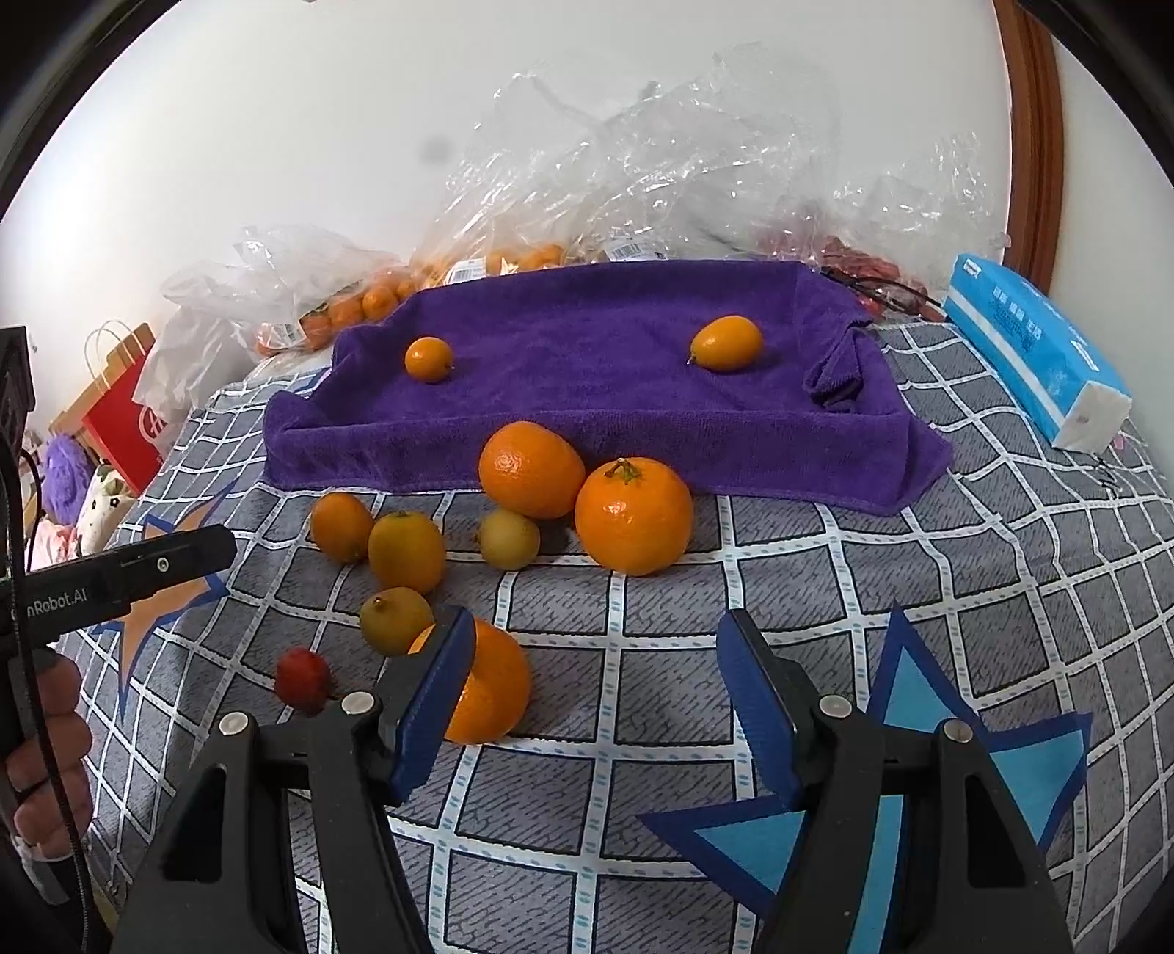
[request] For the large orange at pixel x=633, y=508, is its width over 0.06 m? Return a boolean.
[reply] False
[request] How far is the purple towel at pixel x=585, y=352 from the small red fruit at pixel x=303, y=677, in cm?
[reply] ~24.5 cm
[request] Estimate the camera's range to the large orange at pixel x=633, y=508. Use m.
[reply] ~0.151 m
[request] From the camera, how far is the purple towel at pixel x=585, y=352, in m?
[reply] ~0.286 m
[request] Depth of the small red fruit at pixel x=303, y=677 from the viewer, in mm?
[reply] ~133 mm
